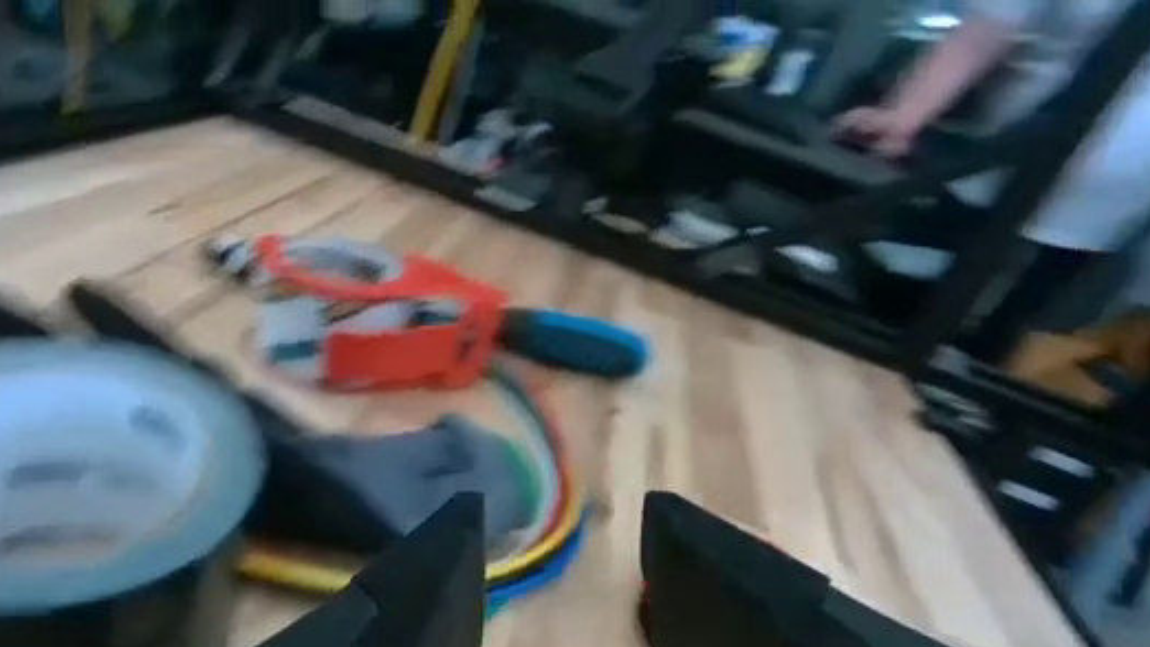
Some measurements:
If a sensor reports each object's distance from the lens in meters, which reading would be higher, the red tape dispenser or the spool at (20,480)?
the red tape dispenser
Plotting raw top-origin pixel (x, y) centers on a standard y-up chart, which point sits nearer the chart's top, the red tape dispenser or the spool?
the spool
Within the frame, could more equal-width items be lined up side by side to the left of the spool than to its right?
no
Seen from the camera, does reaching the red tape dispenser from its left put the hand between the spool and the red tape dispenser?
yes
